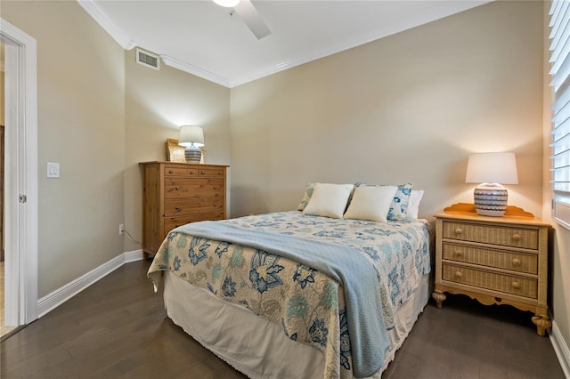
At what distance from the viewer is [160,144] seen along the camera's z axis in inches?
141

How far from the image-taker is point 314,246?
130 cm

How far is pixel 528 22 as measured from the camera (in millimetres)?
2119

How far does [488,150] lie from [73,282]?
3931mm

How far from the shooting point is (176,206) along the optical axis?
317 cm

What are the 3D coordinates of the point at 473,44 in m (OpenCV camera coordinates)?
(1.75, -1.35, 2.36)

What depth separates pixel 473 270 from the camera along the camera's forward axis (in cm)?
201

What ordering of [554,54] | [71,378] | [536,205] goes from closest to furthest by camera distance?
[71,378]
[554,54]
[536,205]

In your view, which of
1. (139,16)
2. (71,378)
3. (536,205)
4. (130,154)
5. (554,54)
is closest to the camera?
(71,378)

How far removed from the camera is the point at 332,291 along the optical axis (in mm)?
1001

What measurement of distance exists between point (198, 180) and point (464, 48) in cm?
326

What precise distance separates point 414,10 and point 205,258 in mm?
2985

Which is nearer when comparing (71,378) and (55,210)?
(71,378)

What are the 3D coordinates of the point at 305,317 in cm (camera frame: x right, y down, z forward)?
(8, 54, 107)

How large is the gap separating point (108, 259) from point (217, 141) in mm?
2297

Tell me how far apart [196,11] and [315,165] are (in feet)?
7.08

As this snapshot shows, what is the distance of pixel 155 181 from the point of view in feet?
10.2

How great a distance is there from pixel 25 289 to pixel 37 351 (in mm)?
536

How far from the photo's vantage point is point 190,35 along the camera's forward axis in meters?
3.04

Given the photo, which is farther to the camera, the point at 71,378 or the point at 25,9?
the point at 25,9

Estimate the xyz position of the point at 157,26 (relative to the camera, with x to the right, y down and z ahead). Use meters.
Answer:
(-1.45, -1.85, 2.87)

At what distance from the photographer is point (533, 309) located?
1.76 m
